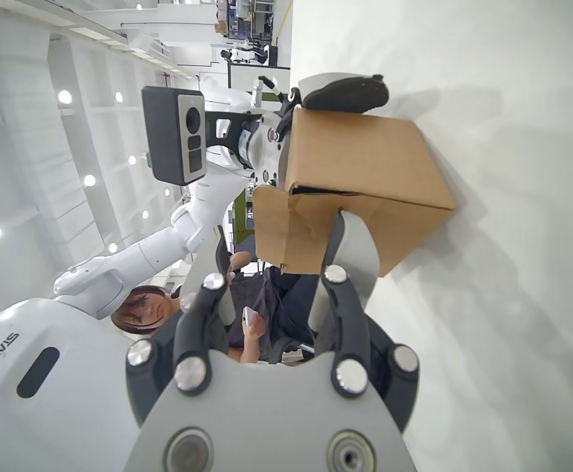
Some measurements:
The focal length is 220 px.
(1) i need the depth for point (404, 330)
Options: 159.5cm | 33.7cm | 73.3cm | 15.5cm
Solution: 15.5cm
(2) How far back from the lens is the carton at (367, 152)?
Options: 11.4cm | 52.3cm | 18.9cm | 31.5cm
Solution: 11.4cm
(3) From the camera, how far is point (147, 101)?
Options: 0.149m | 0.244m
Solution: 0.149m
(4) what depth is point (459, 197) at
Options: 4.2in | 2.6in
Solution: 4.2in
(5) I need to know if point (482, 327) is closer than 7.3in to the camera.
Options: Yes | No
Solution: Yes
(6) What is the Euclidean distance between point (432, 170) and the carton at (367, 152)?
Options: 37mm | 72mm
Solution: 37mm
